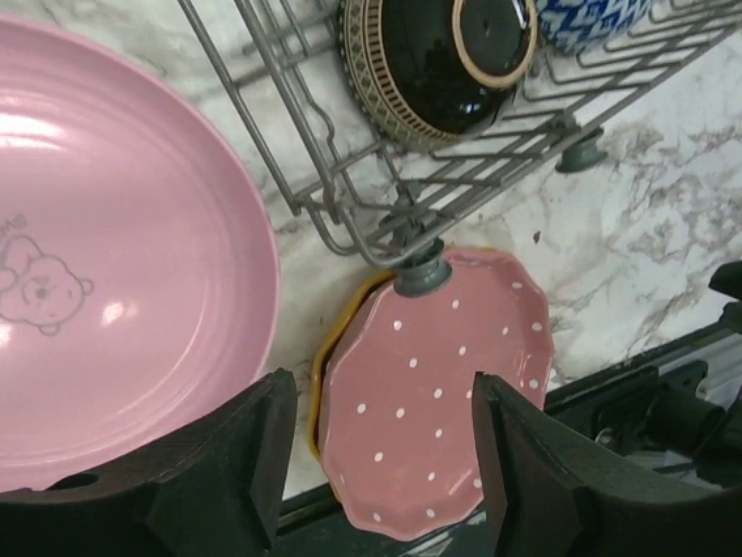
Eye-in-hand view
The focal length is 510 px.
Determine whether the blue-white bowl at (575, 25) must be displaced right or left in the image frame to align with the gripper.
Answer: left
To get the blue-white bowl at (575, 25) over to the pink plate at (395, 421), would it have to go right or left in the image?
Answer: left
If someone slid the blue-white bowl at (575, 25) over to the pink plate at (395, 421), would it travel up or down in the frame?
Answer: down
